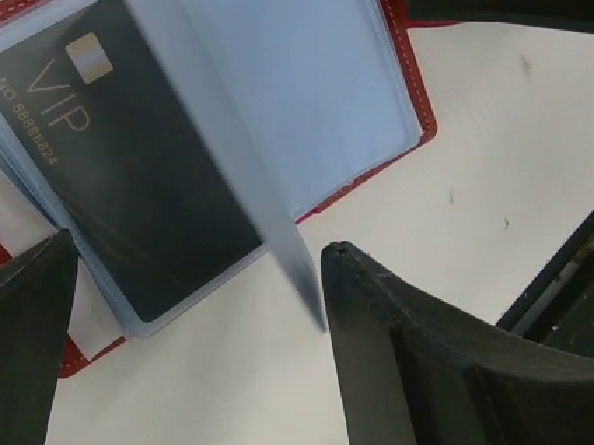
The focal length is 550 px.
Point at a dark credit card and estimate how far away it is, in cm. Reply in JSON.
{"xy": [80, 91], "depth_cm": 14.7}
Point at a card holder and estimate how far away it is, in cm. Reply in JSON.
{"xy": [311, 178], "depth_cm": 18.0}
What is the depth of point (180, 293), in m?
0.170
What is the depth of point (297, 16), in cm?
16.9
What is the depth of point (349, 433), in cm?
13.1
